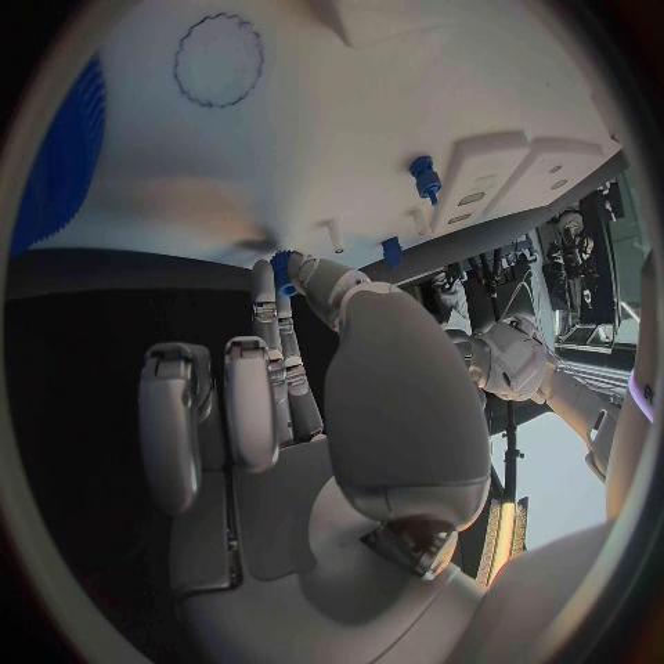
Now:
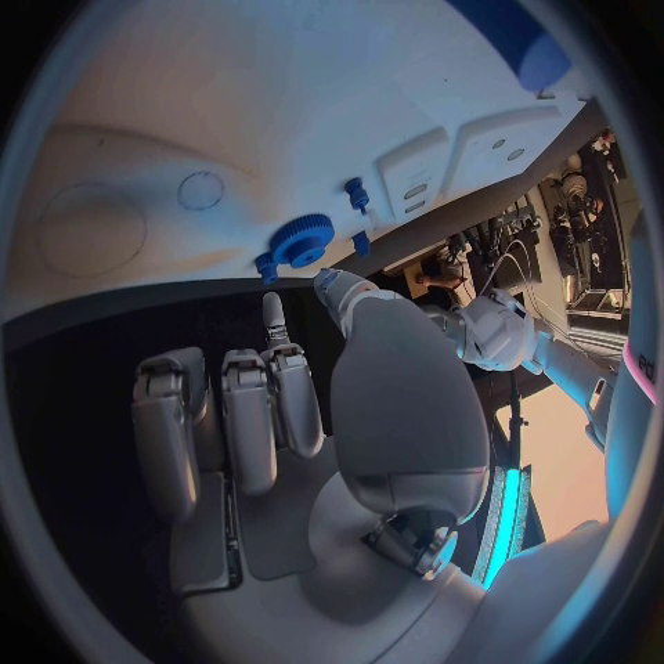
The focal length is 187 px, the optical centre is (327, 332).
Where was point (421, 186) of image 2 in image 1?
[479, 193]
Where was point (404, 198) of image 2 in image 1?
[458, 204]
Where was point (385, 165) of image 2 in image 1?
[466, 151]
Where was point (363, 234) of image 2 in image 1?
[395, 240]
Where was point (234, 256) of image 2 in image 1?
[242, 230]
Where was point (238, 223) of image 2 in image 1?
[263, 167]
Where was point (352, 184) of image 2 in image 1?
[421, 163]
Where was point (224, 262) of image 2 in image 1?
[226, 236]
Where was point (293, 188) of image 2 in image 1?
[359, 136]
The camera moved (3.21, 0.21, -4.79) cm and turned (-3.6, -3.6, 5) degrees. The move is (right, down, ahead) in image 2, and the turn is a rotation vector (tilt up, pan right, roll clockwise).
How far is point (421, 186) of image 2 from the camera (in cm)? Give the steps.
Same point in image 1: (479, 193)
Lens distortion: too large to triangulate
Estimated depth ≈ 13.6 cm
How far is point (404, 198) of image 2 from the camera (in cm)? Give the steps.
Same point in image 1: (458, 204)
Lens distortion: too large to triangulate
Estimated depth ≈ 15.2 cm
